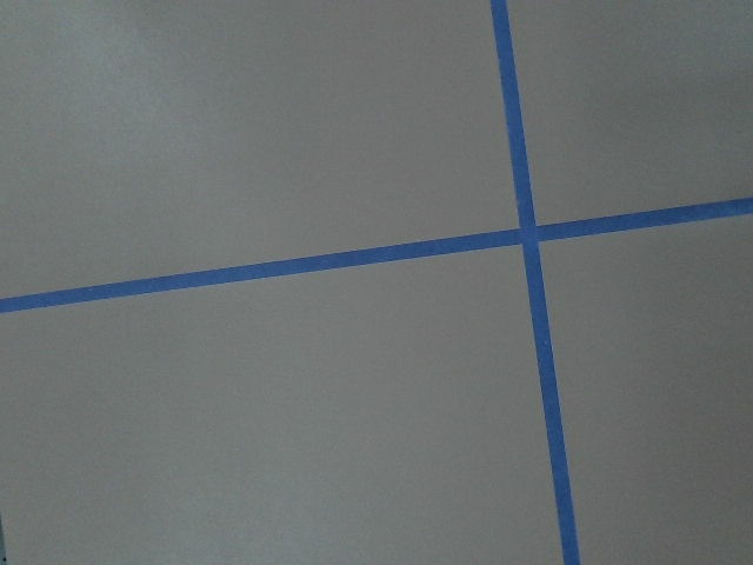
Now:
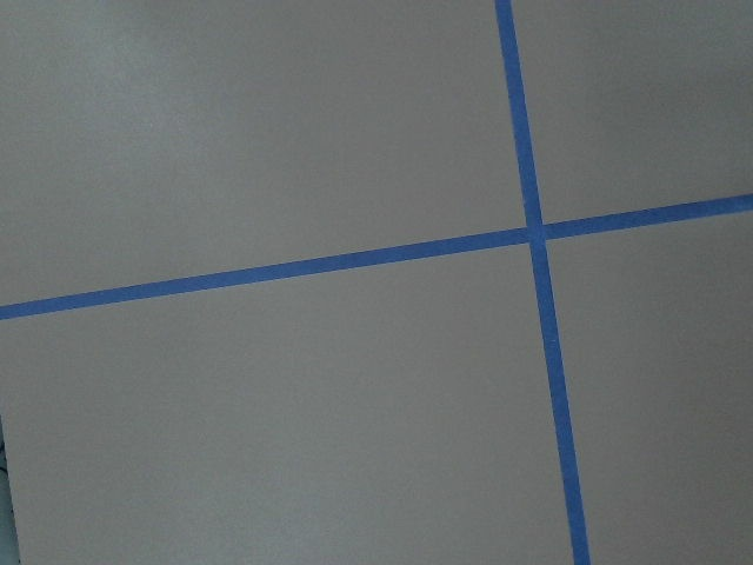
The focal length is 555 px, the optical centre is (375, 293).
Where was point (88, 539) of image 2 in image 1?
[75, 537]
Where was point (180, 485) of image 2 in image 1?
[169, 483]
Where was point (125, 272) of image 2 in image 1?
[114, 268]
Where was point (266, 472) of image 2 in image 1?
[256, 471]
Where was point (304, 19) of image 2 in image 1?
[298, 14]
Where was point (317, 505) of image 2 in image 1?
[307, 504]
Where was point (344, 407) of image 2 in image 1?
[335, 407]
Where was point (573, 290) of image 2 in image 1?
[565, 292]
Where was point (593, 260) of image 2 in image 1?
[586, 262]
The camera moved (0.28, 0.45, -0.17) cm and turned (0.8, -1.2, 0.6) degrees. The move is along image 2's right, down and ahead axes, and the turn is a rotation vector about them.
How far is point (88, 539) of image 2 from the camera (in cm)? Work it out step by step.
Same point in image 1: (75, 537)
Lens distortion: small
Without the rotation = (75, 537) rotated by (-0.8, 1.2, -0.6) degrees = (91, 547)
Disparity in y = 547 − 539 = 8 px, too small to triangulate
Estimated depth ≈ 39.4 cm
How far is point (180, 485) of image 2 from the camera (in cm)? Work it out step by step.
Same point in image 1: (169, 483)
Lens distortion: small
Without the rotation = (169, 483) rotated by (-0.8, 1.2, -0.6) degrees = (183, 492)
Disparity in y = 492 − 485 = 7 px, too small to triangulate
Estimated depth ≈ 38.5 cm
